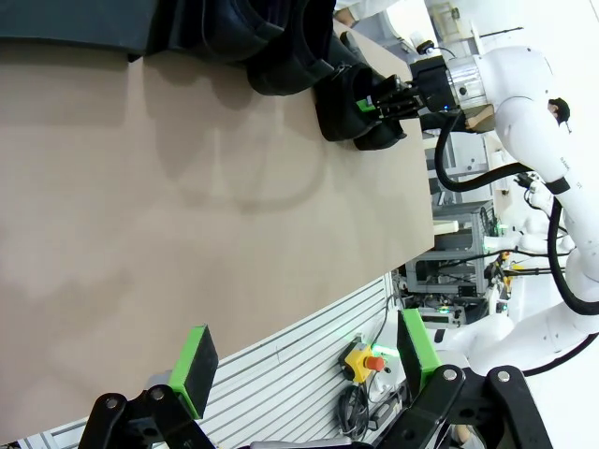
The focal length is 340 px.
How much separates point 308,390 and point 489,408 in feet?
2.419

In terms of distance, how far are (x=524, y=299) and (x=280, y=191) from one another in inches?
105.37

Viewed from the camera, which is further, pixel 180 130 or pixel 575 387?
pixel 575 387

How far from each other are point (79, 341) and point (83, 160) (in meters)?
0.187

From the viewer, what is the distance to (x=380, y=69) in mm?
815

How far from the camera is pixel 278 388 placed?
2.215 ft

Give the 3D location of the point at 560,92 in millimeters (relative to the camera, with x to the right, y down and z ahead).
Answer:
(2876, -1530, 2758)

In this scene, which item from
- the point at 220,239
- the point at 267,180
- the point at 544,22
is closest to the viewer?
the point at 220,239

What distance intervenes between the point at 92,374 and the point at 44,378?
0.055 m

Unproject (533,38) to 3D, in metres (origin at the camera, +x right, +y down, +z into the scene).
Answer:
(2.712, -2.234, 2.846)

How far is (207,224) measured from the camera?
1.363ft

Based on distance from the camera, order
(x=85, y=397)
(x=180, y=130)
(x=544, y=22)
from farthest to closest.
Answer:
(x=544, y=22), (x=180, y=130), (x=85, y=397)

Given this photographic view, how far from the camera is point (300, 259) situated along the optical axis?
54.7 cm

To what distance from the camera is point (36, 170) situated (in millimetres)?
258

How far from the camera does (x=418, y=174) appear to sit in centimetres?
95.6

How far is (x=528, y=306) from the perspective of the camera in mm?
2339

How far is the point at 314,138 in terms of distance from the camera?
1.938ft

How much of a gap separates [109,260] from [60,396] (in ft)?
0.519

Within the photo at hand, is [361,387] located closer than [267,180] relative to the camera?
No

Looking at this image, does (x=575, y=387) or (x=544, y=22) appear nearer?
(x=575, y=387)

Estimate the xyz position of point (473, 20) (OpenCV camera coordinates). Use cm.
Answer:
(215.5, -262.7, 329.4)

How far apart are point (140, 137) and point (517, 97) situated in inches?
21.09

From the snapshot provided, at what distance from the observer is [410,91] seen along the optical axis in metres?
0.518
